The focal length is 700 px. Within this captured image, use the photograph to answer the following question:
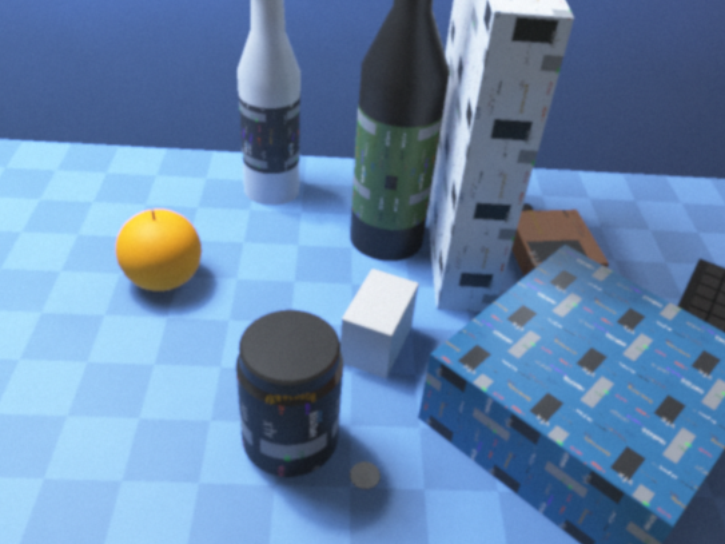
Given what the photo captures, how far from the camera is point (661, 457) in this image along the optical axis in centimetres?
45.0

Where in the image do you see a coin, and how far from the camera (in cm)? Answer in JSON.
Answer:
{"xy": [365, 475], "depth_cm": 51.2}

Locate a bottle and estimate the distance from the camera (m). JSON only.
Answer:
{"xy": [269, 96], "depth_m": 0.668}

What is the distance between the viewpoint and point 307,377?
441 mm

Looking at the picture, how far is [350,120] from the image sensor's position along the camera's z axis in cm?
109.0

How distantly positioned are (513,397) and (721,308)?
29.3cm

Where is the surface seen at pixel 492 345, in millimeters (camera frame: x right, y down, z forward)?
(95, 54, 514)

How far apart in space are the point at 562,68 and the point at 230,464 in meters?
0.785

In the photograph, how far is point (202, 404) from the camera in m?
0.553

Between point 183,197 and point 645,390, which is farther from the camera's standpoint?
point 183,197

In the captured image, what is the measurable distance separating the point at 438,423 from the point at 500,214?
0.176m

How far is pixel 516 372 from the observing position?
49.6cm

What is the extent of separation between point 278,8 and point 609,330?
0.397 metres

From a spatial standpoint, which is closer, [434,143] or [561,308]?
[561,308]

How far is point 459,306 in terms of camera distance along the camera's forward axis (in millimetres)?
647

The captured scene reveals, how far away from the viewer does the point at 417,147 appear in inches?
24.13

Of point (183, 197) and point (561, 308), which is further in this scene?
point (183, 197)

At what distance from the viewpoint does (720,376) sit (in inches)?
19.94

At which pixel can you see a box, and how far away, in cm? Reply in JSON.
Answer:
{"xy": [594, 402], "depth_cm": 48.0}

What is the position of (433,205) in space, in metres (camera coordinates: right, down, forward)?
(0.072, -0.068, 0.717)
